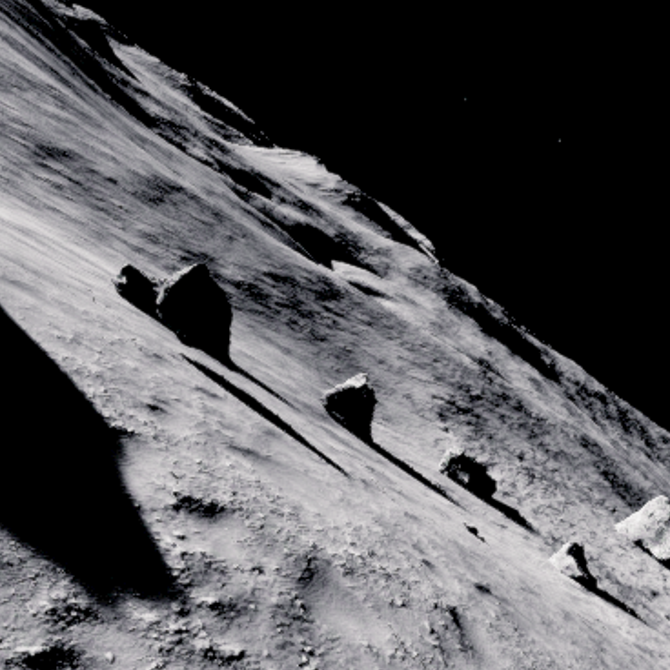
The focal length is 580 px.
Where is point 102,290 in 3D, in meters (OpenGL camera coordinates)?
(-6.13, 1.09, -15.82)

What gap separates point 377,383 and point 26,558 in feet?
139

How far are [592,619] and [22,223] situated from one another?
814 inches

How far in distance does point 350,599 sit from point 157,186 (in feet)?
175

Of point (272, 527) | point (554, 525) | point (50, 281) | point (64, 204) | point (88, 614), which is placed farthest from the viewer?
point (554, 525)

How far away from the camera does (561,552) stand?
68.1ft

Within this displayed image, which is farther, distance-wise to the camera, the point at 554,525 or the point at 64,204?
the point at 554,525

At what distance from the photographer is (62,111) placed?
2200 inches

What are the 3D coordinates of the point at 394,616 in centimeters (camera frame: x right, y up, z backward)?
(56, -267, -522)

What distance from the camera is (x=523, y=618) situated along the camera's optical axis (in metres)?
8.24

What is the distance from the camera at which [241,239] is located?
57.4 m

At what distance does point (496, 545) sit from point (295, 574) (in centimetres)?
1252

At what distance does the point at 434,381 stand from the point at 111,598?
184 feet

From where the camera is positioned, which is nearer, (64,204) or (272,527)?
(272,527)

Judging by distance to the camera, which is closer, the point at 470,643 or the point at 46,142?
the point at 470,643

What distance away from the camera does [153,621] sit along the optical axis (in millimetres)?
3266

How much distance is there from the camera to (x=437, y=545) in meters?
9.14

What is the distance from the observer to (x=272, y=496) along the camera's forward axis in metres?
6.23

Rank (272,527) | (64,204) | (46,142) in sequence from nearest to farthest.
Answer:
(272,527)
(64,204)
(46,142)

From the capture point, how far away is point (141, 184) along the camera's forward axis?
5027cm

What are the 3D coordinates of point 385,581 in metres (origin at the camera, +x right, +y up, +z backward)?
(0.53, -2.60, -5.84)

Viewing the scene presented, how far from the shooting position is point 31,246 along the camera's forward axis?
15.8 meters

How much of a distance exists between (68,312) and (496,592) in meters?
7.59
